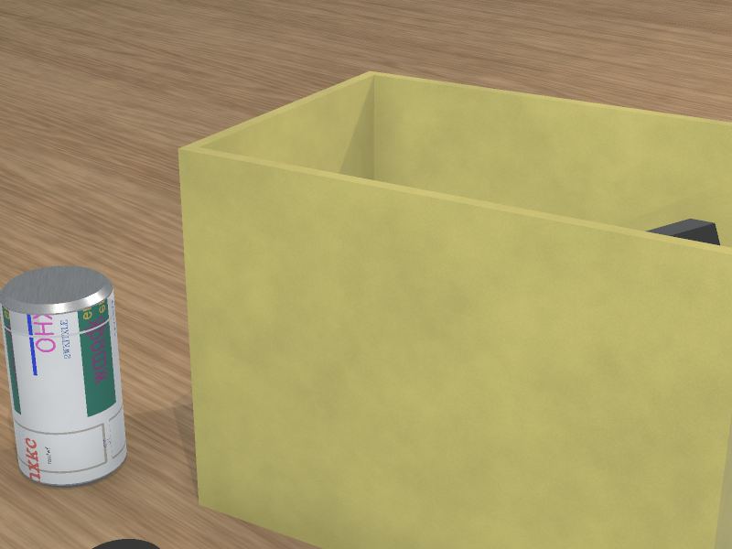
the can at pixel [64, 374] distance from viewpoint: 72.7 cm
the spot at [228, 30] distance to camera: 198.6 cm
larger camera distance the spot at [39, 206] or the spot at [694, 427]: the spot at [39, 206]
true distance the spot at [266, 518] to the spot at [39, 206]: 60.8 cm
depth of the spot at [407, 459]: 64.9 cm
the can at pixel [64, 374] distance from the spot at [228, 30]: 133.7 cm
